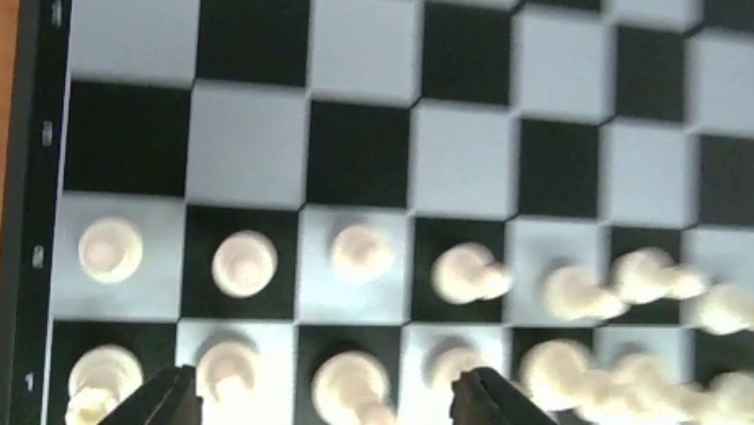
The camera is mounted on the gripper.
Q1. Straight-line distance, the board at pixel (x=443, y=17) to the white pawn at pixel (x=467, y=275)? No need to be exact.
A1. 3 in

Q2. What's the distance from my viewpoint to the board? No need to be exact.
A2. 7 in

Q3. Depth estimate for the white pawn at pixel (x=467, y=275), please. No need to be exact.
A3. 7 in

